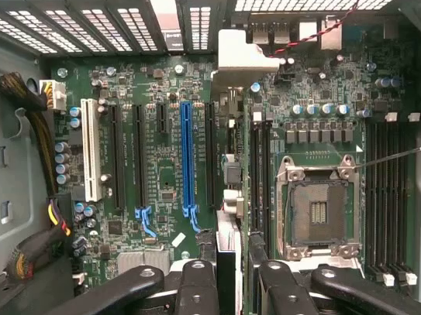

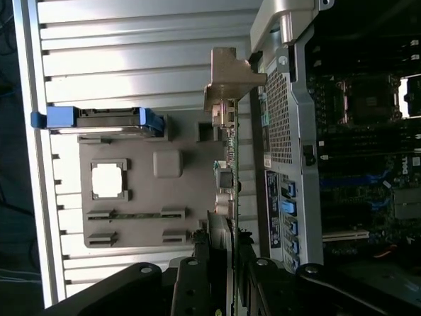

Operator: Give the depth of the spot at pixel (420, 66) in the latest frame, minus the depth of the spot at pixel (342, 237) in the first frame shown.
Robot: 14.6 cm.
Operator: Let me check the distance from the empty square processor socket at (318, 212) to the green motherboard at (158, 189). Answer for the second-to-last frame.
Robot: Around 14.4 cm.
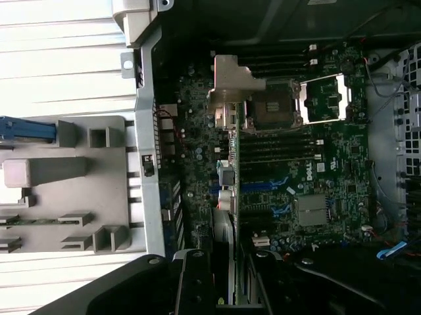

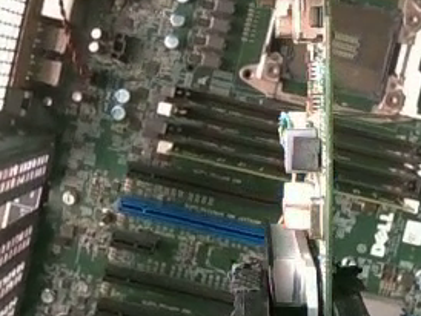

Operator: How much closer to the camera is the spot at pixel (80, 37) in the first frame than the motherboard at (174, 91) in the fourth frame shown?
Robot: 11.5 cm.
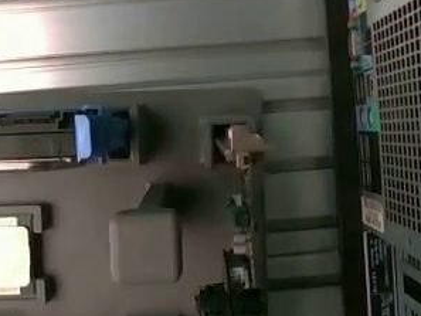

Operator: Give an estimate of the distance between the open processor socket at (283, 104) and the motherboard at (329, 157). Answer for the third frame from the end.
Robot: Around 10.5 cm.
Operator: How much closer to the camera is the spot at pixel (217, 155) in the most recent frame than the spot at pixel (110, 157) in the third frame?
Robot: 6.3 cm.
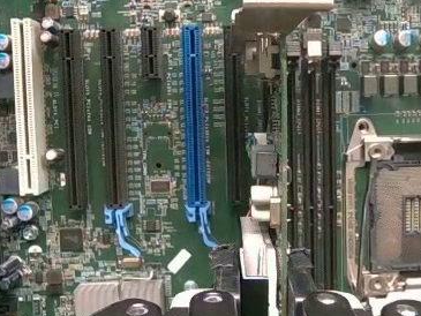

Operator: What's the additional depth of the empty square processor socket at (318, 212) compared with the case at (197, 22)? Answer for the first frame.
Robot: Around 8.1 cm.
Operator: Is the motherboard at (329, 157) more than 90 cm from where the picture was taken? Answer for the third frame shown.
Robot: No.
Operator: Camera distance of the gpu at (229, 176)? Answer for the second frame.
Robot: Around 15.2 cm.
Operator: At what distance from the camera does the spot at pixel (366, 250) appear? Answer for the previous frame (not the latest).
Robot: Around 36.2 cm.
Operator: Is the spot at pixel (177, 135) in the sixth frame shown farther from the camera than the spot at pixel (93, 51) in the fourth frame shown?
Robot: No.
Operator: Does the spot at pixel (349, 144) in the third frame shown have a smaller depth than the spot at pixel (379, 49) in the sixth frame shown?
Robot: No.
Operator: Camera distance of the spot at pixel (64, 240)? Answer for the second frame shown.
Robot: Around 43.2 cm.
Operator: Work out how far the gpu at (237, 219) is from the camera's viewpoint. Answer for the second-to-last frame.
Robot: Around 30.2 cm.
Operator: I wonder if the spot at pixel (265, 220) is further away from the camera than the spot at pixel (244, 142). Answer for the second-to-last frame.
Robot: Yes.
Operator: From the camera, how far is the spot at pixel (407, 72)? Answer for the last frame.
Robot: Around 22.9 cm.
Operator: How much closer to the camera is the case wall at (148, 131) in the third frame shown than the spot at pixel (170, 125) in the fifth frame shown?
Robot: 13.4 cm.
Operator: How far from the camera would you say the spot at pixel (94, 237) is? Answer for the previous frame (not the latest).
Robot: Around 36.6 cm.
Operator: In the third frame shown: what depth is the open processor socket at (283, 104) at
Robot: Around 37.9 cm.
